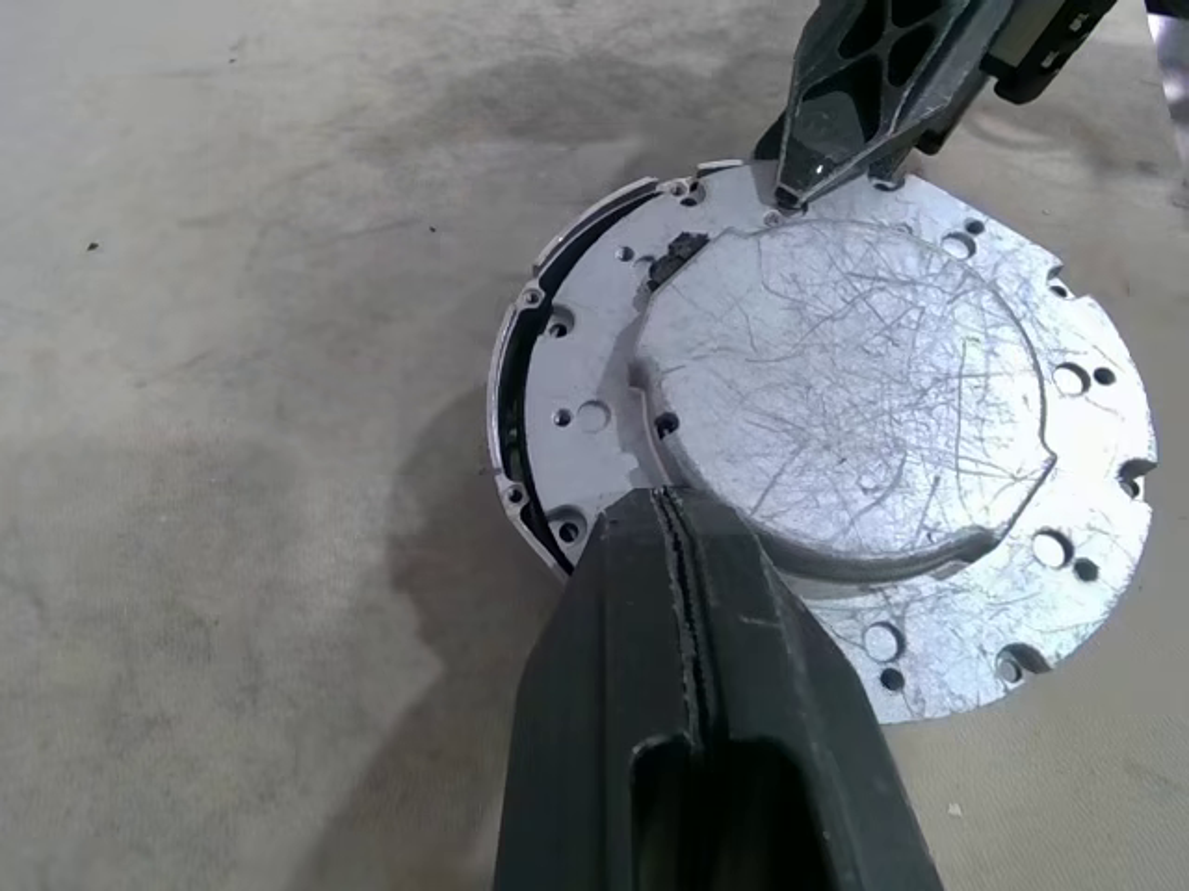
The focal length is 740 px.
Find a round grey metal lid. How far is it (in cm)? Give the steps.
Position in the image: (877, 370)
Endpoints: (535, 277), (1135, 559)
Apparent size = √((1135 - 535)² + (559 - 277)²) = 663 px
True size ≈ 10.2 cm
Distance = focal length × true size / apparent size = 740 × 10.2 / 663 = 11.4 cm
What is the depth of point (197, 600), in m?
0.13
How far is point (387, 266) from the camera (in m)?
0.17
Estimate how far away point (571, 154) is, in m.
0.20
